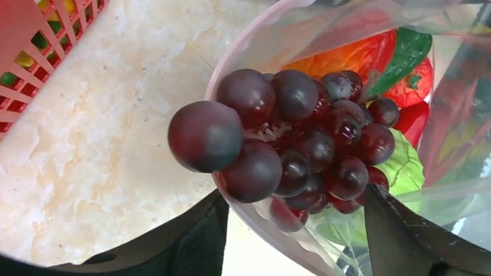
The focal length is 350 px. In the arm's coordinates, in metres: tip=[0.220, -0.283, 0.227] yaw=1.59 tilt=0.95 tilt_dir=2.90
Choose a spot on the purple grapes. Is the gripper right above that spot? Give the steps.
Purple grapes: pixel (298, 143)
Spot straight below the gripper: (299, 192)
Error right in the picture ≈ -0.004 m
Error up in the picture ≈ 0.020 m
Picture right, in the arm's axes = (cos(yaw), sin(yaw)) = (cos(1.59), sin(1.59)) = (-0.019, 1.000)
Picture up, in the arm's axes = (-sin(yaw), cos(yaw)) = (-1.000, -0.019)
Move = error right × picture right + error up × picture up = -0.004 × (-0.019, 1.000) + 0.020 × (-1.000, -0.019) = (-0.020, -0.004) m
Target = tip + move = (0.220, -0.283) + (-0.020, -0.004) = (0.200, -0.287) m
Length of the move = √((-0.020)² + (-0.004)²) = 0.02040 m
Lined up (within 0.02 m)? 0.02040 ≥ 0.02, so no
